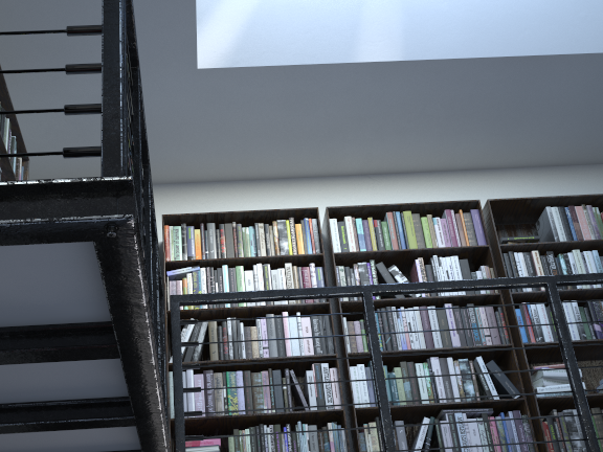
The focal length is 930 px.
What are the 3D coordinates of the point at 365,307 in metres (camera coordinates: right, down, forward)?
(0.28, 0.36, 4.10)

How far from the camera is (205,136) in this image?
5058mm

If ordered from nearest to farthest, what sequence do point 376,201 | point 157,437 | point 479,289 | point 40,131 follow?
point 157,437
point 479,289
point 40,131
point 376,201

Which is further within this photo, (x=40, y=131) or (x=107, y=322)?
(x=40, y=131)

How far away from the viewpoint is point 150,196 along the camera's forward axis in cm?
302

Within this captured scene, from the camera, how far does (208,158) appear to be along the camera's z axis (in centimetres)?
525

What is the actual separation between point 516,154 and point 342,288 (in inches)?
75.1

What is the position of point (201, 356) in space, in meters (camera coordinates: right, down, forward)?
(-0.52, 0.67, 4.76)

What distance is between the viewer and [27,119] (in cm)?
476

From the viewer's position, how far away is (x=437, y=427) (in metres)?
4.57

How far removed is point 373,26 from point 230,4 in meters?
0.74

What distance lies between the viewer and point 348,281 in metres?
4.91

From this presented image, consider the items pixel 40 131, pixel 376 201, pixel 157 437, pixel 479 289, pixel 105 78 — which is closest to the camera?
pixel 105 78

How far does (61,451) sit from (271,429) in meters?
1.57

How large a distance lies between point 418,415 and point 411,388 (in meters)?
0.17

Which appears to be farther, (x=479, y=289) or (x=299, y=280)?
(x=299, y=280)

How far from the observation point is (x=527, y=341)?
15.8 feet

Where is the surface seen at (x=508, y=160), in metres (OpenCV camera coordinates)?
(1.22, -0.39, 5.61)

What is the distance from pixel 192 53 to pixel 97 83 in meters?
0.51

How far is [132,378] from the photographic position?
7.71 ft

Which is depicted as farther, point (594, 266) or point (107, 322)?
point (594, 266)

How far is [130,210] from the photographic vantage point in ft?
5.59

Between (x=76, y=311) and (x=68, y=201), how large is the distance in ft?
1.71
